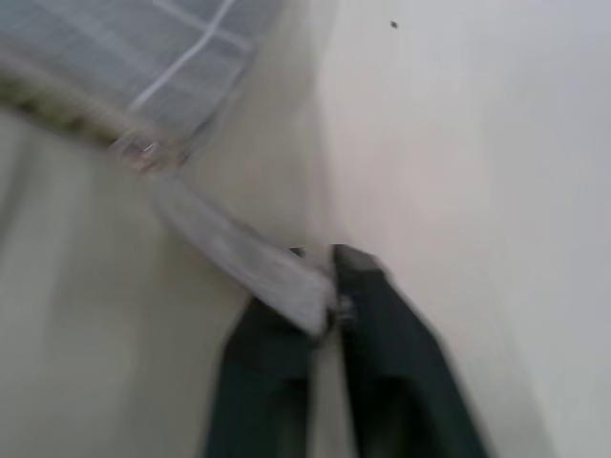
Prompt: What is the Euclidean distance between the surface at (339, 223) and the surface at (297, 335)? Give it in metres. Roughly is fine.
Response: 0.05 m.

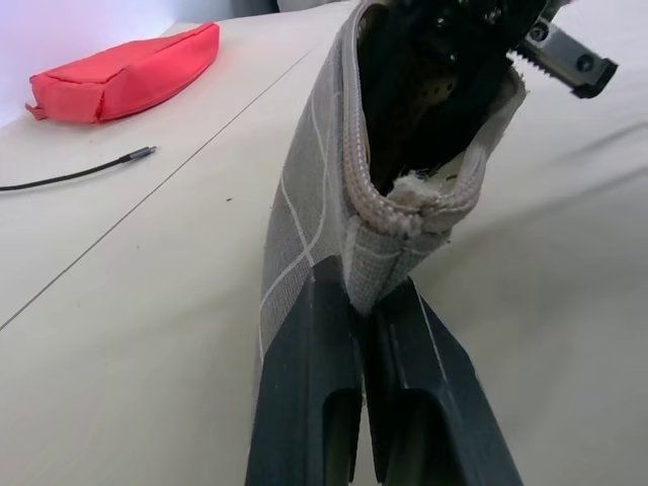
Prompt: What is the Euclidean distance between the surface at (361, 144) and the surface at (286, 190)? Give it in metres. Roughly is fine.
Response: 0.07 m.

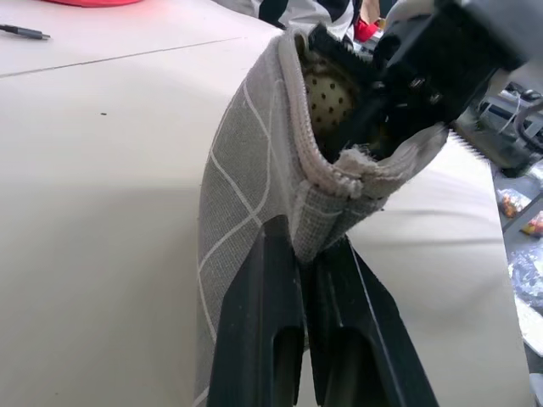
Prompt: What is the Euclidean distance between the surface at (311, 287) and the surface at (222, 184)? Give it in metres. Roughly is fine.
Response: 0.07 m.

